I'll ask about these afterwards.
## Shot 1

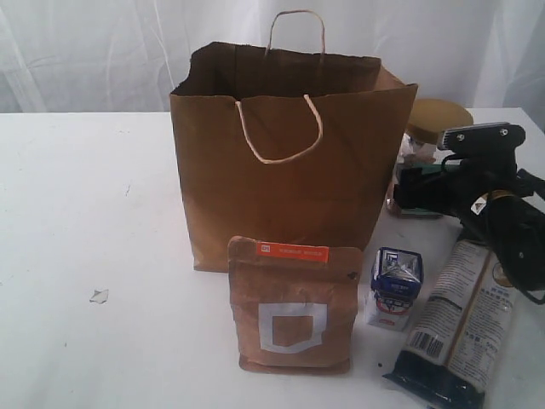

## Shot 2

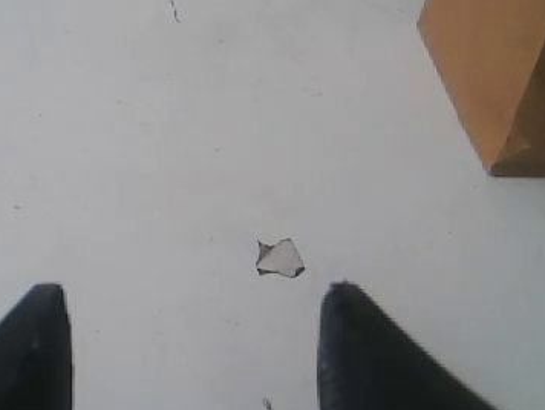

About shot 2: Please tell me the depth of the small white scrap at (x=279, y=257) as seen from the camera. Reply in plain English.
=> About 348 mm from the camera.
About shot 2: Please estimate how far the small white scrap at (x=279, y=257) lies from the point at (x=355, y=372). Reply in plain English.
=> About 243 mm apart.
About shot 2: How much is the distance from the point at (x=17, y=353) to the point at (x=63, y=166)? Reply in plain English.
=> That's roughly 295 mm.
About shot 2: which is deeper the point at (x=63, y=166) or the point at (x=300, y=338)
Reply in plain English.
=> The point at (x=63, y=166), I'd say.
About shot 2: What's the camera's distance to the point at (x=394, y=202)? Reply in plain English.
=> The depth is 386 mm.
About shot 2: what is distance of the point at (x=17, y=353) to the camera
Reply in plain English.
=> About 93 mm from the camera.
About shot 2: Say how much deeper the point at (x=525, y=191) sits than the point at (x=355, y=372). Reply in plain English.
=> It's 299 mm farther away.
